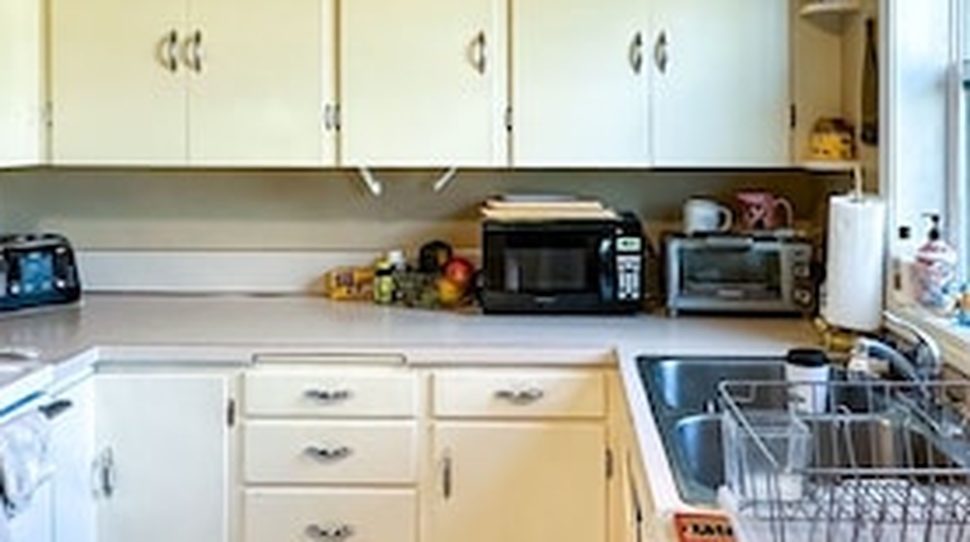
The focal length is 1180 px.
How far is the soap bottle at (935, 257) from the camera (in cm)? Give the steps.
Edges: (937, 215), (933, 310)
True size ~ 19.7 cm
Size in pixels = sqrt((937 - 933)**2 + (310 - 215)**2) = 95 px
Distance = focal length * true size / size in pixels = 1180 * 19.7 / 95 = 244.7 cm
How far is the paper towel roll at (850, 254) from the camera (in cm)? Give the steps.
Edges: (860, 193), (850, 332)
True size ~ 32.1 cm
Size in pixels = sqrt((860 - 850)**2 + (332 - 193)**2) = 139 px
Distance = focal length * true size / size in pixels = 1180 * 32.1 / 139 = 272.5 cm
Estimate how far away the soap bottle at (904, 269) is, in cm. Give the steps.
Edges: (905, 223), (899, 306)
True size ~ 18.5 cm
Size in pixels = sqrt((905 - 899)**2 + (306 - 223)**2) = 83 px
Distance = focal length * true size / size in pixels = 1180 * 18.5 / 83 = 263.0 cm
